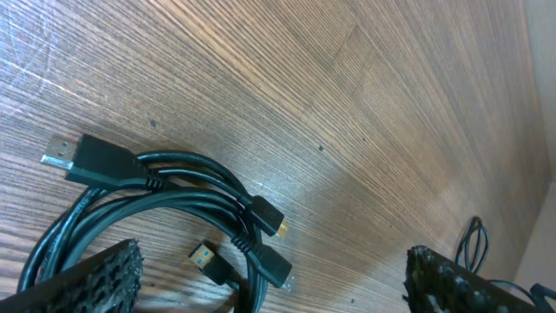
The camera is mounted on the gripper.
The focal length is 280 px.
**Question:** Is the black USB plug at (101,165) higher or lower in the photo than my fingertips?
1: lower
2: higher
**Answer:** 2

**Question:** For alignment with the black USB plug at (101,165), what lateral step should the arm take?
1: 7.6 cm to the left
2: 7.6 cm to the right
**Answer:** 1

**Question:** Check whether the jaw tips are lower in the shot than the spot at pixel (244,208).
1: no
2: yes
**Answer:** 2

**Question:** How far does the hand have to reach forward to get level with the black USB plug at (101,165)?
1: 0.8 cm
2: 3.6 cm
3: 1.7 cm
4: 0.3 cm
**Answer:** 2

